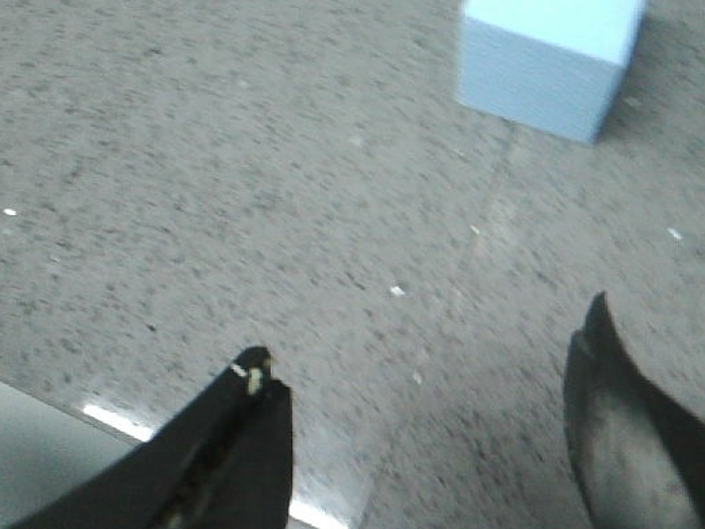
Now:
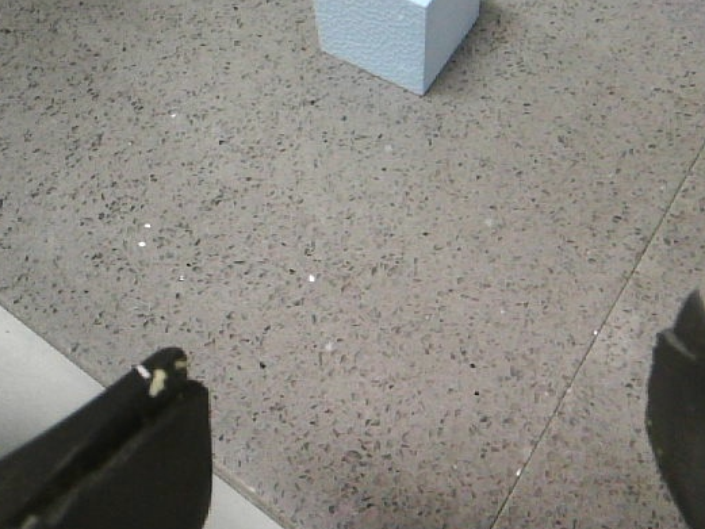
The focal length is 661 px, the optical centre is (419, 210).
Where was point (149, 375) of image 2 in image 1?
on the gripper
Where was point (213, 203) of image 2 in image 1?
[71, 177]
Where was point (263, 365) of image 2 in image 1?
[150, 328]
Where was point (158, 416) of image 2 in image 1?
on the gripper
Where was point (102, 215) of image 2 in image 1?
out of view
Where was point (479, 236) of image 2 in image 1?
[349, 158]
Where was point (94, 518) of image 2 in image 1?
on the gripper
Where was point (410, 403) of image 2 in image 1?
[302, 334]
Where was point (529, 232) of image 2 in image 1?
[398, 144]
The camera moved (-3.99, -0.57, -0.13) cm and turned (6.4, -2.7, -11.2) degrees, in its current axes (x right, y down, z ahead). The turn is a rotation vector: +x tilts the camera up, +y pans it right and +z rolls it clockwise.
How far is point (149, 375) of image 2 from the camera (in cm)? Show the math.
In image 1: it moves with the camera, so can't triangulate
Depth ~ 10.1 cm
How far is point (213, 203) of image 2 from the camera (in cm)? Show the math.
In image 1: (71, 177)
Lens distortion: small
With the camera's turn undone = (71, 177) rotated by (-6.4, 2.7, 11.2) degrees = (117, 188)
Parallax in x = 117 - 213 = -96 px
Pixels from centre = 117 - 419 = -302 px
Depth = (focal length * move right - pixels from centre * move ahead) / parallax = (661 * (-3.99) - (-302) * (-0.13)) / (-96) = (-2637.39 - 39.26) / (-96) = -2676.65 / (-96) = 27.9 cm
